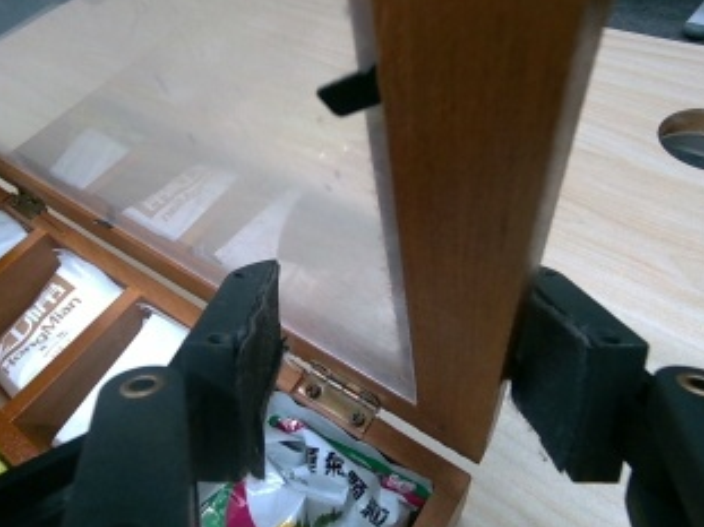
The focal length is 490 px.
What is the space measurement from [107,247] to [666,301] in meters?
0.231

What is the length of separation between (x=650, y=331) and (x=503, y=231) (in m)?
0.171

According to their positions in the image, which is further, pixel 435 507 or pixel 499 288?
pixel 435 507

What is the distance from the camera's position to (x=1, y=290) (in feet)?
0.633

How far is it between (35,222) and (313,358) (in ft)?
0.477

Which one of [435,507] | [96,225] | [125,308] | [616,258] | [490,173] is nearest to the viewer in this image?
[490,173]

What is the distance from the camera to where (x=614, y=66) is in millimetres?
296

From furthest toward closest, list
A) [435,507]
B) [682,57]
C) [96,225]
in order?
[682,57], [96,225], [435,507]

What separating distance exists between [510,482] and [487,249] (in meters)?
0.137

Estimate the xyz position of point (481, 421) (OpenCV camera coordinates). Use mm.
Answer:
(26, 32, 100)

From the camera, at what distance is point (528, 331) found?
0.085 meters

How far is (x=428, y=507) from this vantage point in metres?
0.122

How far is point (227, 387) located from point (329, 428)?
74mm

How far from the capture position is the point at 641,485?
0.222 feet

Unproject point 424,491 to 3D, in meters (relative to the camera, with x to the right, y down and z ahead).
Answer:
(0.019, 0.060, 0.129)

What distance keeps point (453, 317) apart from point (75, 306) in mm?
172

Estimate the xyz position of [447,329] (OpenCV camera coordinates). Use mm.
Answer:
(16, 11, 83)

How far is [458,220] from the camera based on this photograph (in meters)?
0.063

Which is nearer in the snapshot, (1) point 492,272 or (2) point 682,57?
(1) point 492,272

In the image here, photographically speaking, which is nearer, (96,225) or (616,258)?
(96,225)

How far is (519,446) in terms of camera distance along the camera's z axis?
17.7 centimetres

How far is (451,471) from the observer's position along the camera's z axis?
126 millimetres

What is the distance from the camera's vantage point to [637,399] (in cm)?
7.1
